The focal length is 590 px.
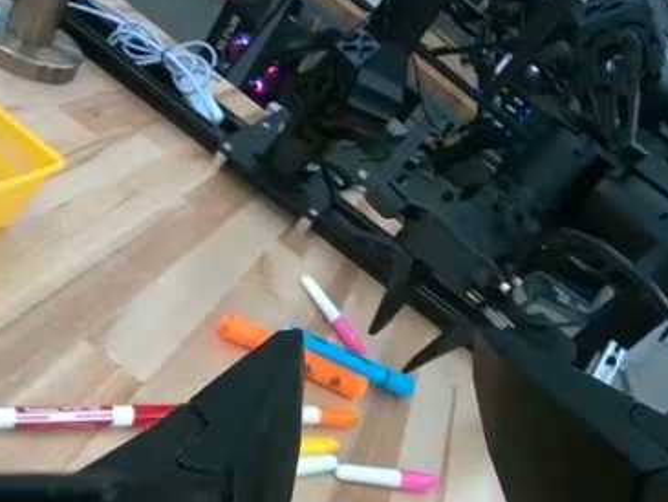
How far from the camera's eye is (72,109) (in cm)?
52.6

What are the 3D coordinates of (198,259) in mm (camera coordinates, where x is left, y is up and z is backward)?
(108, -7, -474)

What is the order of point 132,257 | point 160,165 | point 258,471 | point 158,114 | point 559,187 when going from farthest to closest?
point 158,114, point 160,165, point 132,257, point 559,187, point 258,471

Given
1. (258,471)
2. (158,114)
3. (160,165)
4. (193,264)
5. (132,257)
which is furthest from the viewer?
(158,114)

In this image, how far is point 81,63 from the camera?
23.49 inches

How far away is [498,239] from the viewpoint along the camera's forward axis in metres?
0.37

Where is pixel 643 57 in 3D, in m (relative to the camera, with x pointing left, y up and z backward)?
(-0.182, 0.113, -0.345)

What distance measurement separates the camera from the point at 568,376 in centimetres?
8.3

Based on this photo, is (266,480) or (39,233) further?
(39,233)

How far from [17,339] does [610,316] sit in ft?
1.69

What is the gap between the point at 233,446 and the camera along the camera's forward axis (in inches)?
2.51

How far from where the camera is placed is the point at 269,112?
755 millimetres

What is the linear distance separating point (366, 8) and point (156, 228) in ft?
5.29

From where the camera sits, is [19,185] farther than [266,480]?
Yes

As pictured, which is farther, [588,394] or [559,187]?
[559,187]

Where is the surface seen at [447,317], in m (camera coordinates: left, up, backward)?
(-0.119, -0.070, -0.621)

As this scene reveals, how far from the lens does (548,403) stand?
7.7 cm

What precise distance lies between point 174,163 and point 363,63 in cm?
19.8

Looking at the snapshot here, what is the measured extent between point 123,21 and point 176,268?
1.206 feet

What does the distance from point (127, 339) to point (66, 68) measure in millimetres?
302

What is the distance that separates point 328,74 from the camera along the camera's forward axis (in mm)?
548

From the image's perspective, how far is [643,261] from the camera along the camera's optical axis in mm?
329

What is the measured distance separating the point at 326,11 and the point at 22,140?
162.1 centimetres
